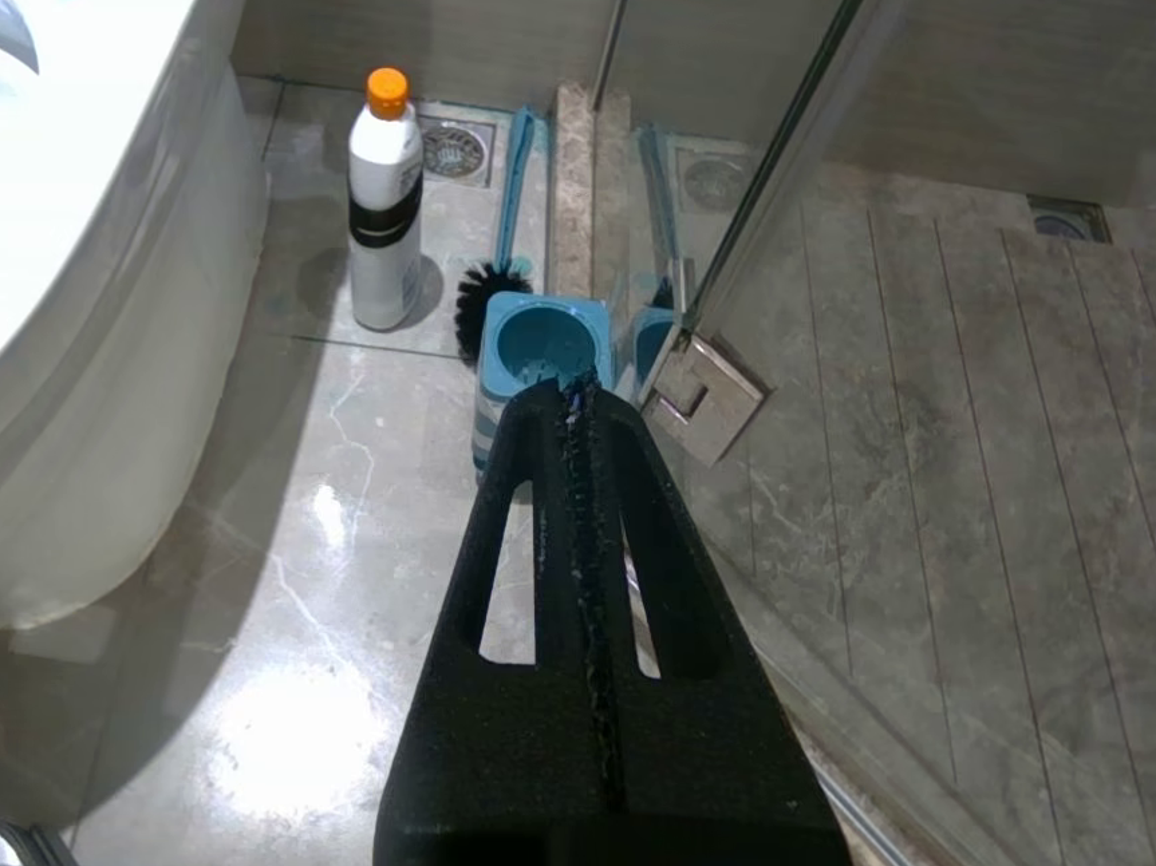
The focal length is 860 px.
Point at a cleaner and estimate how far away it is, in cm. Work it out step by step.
Position in the image: (387, 151)
Opposite edges: (350, 199), (421, 199)
Size in the image = 421 - 350 = 71 px
Real size ~ 6.2 cm
Depth = focal length * real size / size in the image = 860 * 6.2 / 71 = 75.1 cm
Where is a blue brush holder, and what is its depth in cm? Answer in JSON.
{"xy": [548, 332], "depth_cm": 71.9}
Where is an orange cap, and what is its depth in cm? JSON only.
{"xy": [387, 84], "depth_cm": 67.0}
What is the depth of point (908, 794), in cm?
67.4
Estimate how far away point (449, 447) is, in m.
0.825
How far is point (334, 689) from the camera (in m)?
0.704
